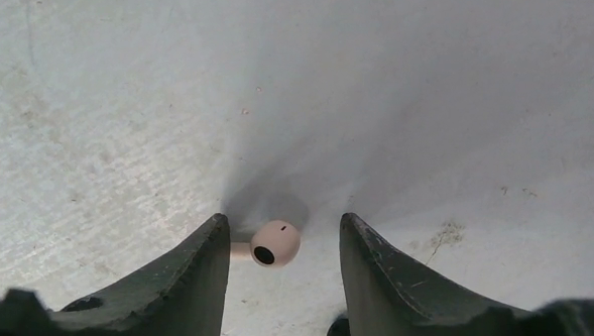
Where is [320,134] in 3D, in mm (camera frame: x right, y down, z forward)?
(7, -10, 136)

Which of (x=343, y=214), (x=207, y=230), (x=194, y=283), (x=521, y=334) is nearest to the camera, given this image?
(x=521, y=334)

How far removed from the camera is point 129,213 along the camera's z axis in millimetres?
149

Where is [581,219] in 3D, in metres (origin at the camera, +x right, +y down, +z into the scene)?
(0.098, 0.018, 0.152)

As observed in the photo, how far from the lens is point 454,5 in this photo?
0.12 m

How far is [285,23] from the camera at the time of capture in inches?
4.78

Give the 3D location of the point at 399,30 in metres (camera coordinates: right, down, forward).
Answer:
(0.029, -0.039, 0.123)

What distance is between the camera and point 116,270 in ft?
0.52

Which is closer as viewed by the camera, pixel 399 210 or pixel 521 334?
pixel 521 334

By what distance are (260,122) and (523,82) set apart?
0.261 ft

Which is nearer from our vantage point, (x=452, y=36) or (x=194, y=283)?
(x=194, y=283)

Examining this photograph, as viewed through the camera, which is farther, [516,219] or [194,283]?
[516,219]

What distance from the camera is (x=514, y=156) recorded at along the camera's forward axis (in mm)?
141

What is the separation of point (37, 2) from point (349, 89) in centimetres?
9.1

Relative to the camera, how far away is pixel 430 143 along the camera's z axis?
13.8 centimetres

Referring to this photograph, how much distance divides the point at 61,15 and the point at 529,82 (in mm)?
137

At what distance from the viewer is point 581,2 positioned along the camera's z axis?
12.0cm

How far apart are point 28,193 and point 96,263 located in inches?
1.37

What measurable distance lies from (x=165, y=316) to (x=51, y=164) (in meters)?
0.09

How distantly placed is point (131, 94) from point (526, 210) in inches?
5.33

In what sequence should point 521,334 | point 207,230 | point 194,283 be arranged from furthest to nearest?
point 207,230 → point 194,283 → point 521,334

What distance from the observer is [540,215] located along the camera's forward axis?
151 millimetres

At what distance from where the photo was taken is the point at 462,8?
12.0cm
